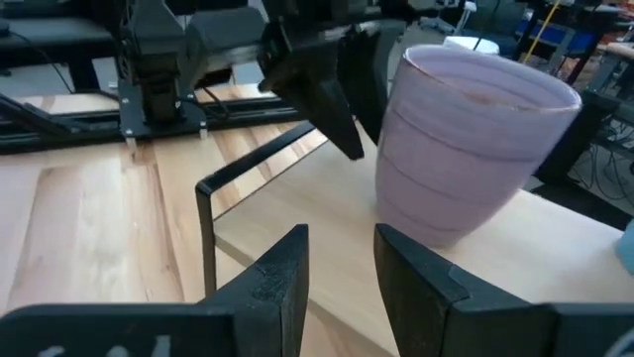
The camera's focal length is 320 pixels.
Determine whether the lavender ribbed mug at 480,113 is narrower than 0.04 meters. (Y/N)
N
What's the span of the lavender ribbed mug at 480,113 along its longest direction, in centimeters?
roughly 11.5 centimeters
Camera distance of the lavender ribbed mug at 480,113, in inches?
roughly 5.2 inches
